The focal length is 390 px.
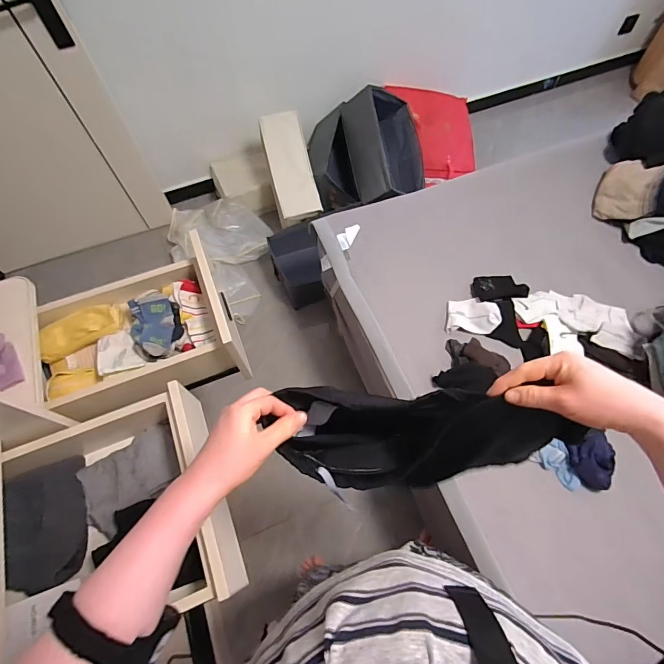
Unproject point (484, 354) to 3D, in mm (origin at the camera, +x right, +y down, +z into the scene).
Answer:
(391, 59, 1007)

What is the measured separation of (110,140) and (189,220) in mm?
447

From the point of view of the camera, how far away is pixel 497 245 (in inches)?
51.95

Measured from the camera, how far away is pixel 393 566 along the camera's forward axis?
0.412m

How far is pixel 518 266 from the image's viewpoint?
1.284m

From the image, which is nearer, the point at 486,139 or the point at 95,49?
the point at 95,49

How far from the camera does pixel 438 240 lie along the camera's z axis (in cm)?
131.8

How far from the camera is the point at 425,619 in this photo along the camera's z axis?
0.329 m

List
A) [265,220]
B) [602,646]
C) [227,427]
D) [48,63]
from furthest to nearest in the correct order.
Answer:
[265,220] → [48,63] → [602,646] → [227,427]

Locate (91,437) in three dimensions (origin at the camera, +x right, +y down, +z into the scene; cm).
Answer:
(-53.0, 23.4, 86.5)

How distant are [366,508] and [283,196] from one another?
1238 millimetres

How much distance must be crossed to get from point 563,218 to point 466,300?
0.535 m

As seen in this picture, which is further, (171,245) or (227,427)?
(171,245)

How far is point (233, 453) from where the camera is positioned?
15.33 inches

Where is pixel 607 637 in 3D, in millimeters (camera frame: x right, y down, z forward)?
(530, 589, 753)

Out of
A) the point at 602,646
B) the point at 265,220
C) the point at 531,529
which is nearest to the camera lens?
the point at 602,646

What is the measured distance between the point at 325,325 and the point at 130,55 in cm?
119.6

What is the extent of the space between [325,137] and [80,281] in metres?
1.363

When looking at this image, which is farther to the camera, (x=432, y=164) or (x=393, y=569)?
(x=432, y=164)

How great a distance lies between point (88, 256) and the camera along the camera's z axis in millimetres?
1907

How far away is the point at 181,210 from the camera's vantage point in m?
1.925

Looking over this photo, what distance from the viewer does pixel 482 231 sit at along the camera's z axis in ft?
4.405

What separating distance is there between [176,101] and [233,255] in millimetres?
634
